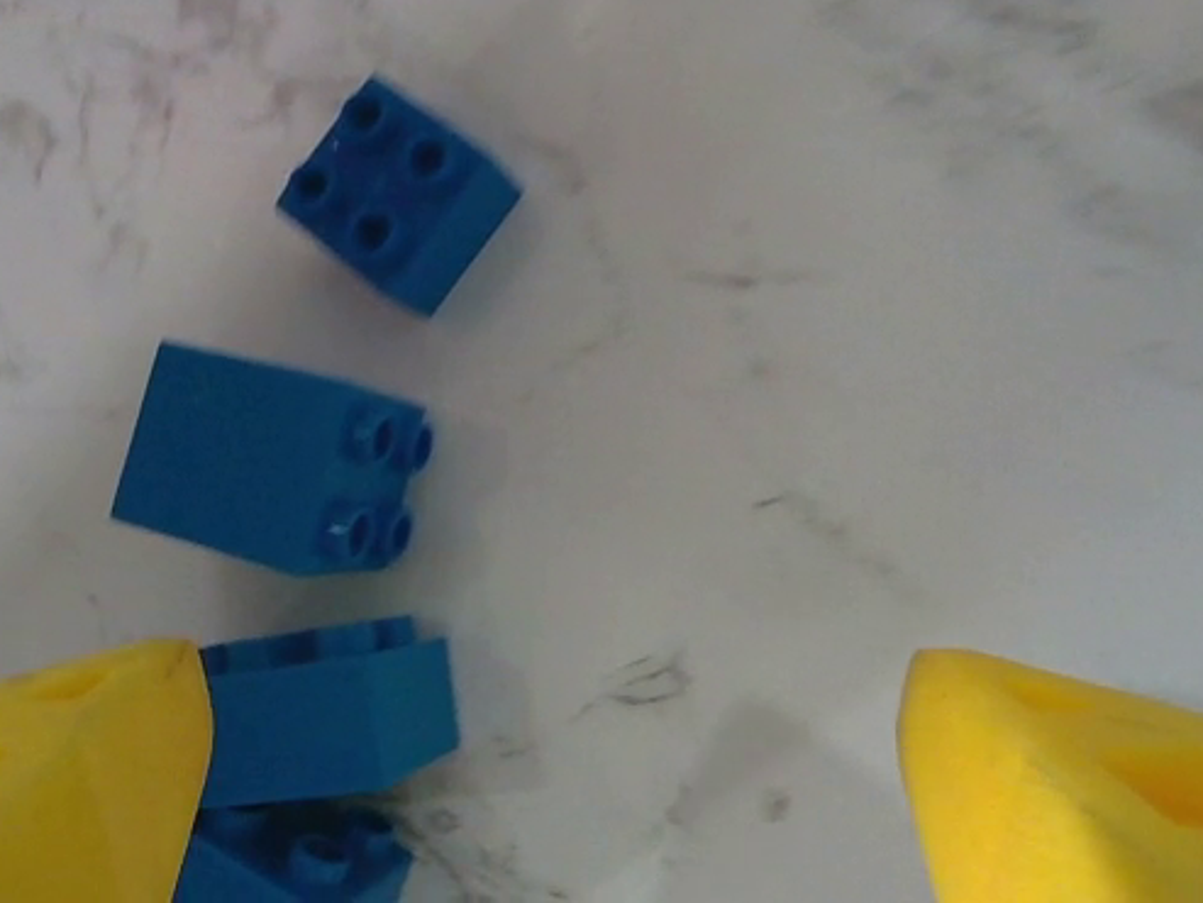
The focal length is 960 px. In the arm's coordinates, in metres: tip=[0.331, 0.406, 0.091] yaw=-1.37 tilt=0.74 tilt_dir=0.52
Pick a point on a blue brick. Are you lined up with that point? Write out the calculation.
Blue brick: pixel (325, 711)
Going straight down, the gripper lands at: (680, 650)
Gap right in the image ~ -0.048 m
Gap up in the image ~ -0.007 m
Image right, in the arm's axes = (cos(yaw), sin(yaw)) = (cos(-1.37), sin(-1.37)) = (0.199, -0.980)
Image up, in the arm's axes = (-sin(yaw), cos(yaw)) = (0.980, 0.199)
Move = gap right * image right + gap up * image up = -0.048 * (0.199, -0.980) + (-0.007) * (0.980, 0.199) = (-0.016, 0.046) m
Target = tip + move = (0.331, 0.406) + (-0.016, 0.046) = (0.315, 0.452) m
Length of the move = sqrt((-0.016)**2 + 0.046**2) = 0.049 m
Lined up (within 0.02 m)? 0.049 >= 0.02, so no
